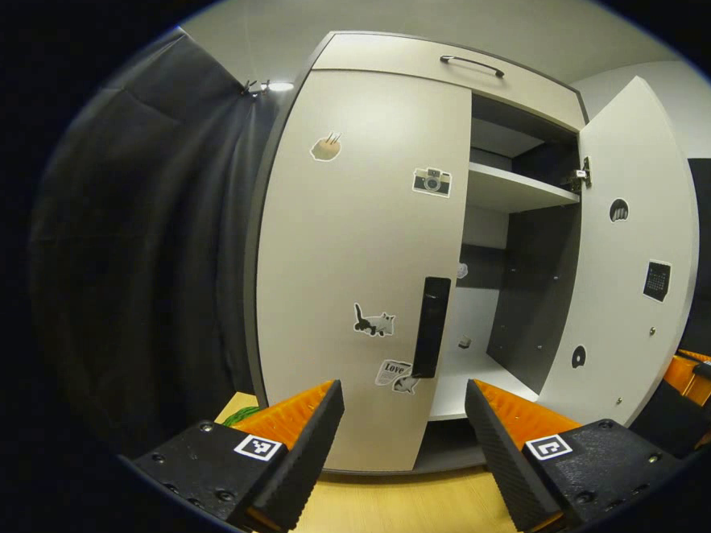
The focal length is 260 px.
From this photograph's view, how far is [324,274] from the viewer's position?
0.988 feet

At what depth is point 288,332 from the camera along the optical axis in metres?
0.313

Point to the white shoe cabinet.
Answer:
[405, 51]

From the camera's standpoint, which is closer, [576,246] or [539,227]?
[576,246]

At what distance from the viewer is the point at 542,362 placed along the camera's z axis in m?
0.365

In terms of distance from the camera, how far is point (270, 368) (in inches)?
12.68

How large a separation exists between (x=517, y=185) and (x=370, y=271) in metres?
0.282

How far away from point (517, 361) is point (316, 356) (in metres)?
0.441

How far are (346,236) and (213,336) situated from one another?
809 millimetres

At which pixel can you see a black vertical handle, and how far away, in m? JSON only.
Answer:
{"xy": [431, 328], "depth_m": 0.271}

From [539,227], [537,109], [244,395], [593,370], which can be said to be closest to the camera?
[593,370]

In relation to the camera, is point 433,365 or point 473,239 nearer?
point 433,365

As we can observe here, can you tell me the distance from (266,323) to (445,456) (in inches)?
19.18

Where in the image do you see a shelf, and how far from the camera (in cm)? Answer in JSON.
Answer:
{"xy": [514, 188], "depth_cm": 35.1}

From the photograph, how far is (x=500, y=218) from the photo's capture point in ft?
1.799

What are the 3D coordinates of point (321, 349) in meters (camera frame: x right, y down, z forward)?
(-0.047, 0.121, 0.316)

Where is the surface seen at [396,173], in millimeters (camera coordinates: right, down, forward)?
(45, -126, 285)

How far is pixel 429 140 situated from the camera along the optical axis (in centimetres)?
27.9

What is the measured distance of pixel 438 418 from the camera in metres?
0.350

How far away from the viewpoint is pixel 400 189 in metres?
0.287
